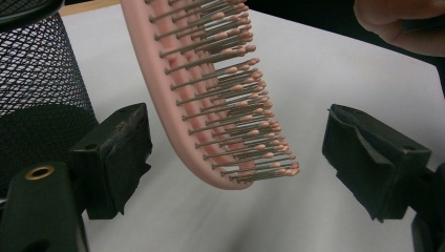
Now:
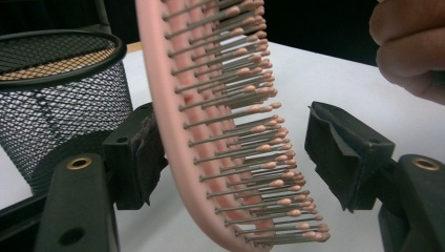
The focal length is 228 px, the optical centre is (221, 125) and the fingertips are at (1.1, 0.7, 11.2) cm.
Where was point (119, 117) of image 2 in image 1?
[69, 90]
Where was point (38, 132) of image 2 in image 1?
out of view
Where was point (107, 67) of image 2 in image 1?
[43, 16]
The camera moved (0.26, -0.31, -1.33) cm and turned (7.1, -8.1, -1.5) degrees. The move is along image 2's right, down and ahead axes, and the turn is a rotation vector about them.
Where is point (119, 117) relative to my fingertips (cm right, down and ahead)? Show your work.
Match in image 1: (69, 90)
Lens distortion: small
Corrected for the turn = (69, 90) rotated by (-7.1, 8.1, 1.5) degrees = (114, 117)
Shift in x = 114 - 119 = -5 px, too small to triangulate
Depth ~ 14.7 cm
Right of the camera = (x - centre x) * depth / focal length = (119 - 221) * 14.7 / 228 = -6.6 cm
Down from the camera = (y - centre y) * depth / focal length = (117 - 125) * 14.7 / 228 = -0.5 cm
From the fingertips = (right, down, depth) - fingertips = (-6.6, -0.5, 14.7) - (1.1, 0.7, 11.2) = (-7.7, -1.2, 3.5) cm
Between the fingers? no
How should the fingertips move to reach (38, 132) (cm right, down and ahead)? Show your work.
Match in image 1: out of view, so can't triangulate
Depth ~ 12.0 cm
Right of the camera ~ -9.8 cm
Down from the camera ~ 0.4 cm
From the fingertips = (right, down, depth) - fingertips = (-9.8, 0.4, 12.0) - (1.1, 0.7, 11.2) = (-10.9, -0.3, 0.8) cm
Between the fingers? no
